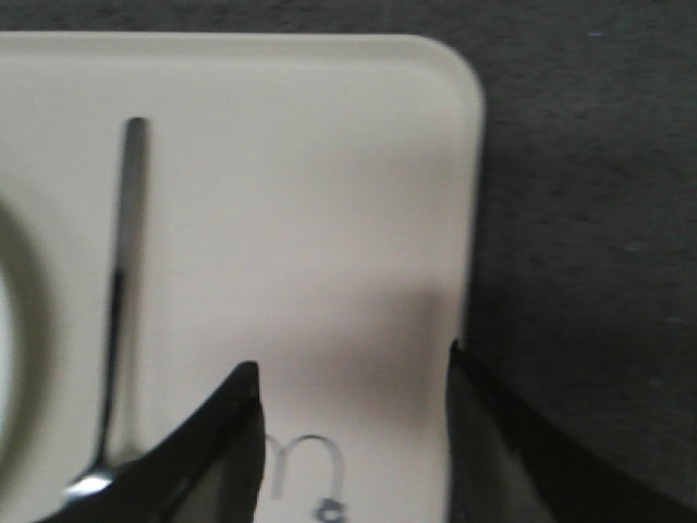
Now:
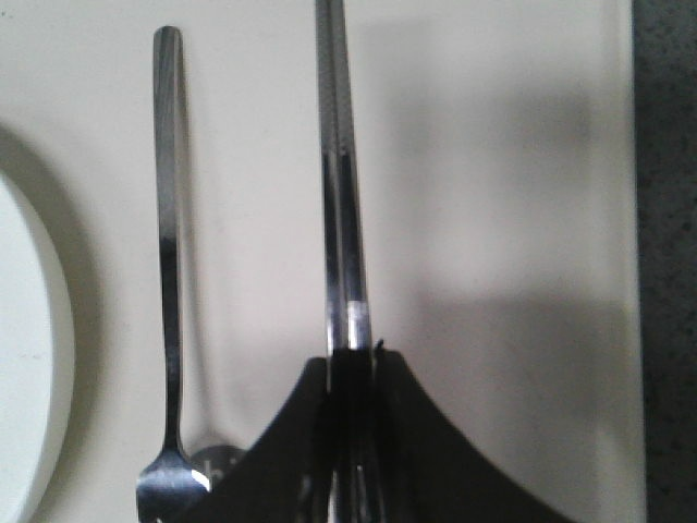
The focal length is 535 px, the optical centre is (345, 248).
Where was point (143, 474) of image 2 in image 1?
[68, 485]
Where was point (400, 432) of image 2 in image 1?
on the gripper
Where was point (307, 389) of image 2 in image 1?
on the gripper
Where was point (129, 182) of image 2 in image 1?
[88, 235]
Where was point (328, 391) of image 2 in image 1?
on the gripper
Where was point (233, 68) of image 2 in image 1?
[189, 156]
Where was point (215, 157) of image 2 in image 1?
[165, 224]
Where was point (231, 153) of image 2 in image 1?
[179, 222]
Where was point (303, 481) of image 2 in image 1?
on the gripper
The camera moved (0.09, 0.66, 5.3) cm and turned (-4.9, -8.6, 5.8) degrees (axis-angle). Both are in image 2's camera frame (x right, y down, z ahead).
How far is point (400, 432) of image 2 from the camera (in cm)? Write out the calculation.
Match in image 1: it moves with the camera, so can't triangulate
Estimated depth ≈ 8.2 cm
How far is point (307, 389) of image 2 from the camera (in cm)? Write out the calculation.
Match in image 1: it moves with the camera, so can't triangulate
Estimated depth ≈ 9.7 cm
